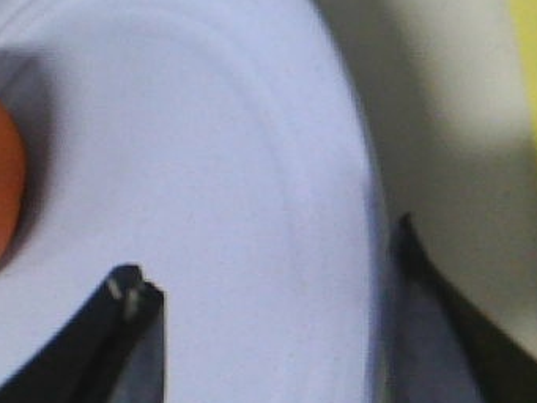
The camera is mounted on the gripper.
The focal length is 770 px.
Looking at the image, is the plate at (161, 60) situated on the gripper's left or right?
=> left
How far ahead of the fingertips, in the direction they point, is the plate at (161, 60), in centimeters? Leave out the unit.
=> 12.7
